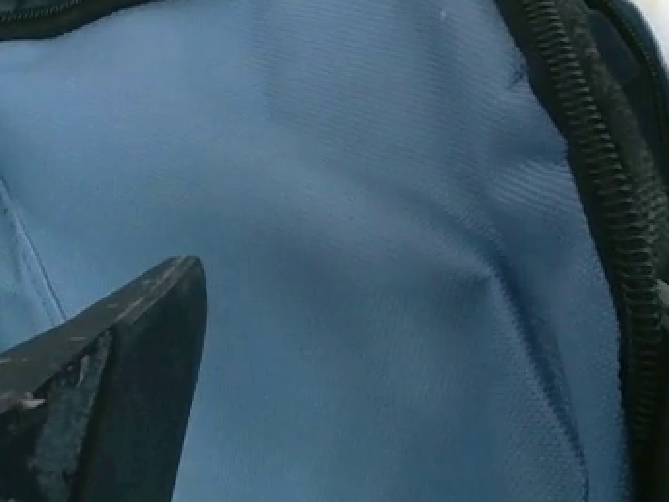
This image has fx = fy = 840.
which is deeper the spot at pixel (x=241, y=177) or the spot at pixel (x=191, y=270)
=> The spot at pixel (x=241, y=177)
The spot at pixel (x=68, y=411) nearer to the lens than the spot at pixel (x=107, y=192)? (yes/no)
=> Yes
Tell me the distance from the viewpoint to the spot at pixel (x=660, y=487).
=> About 11cm
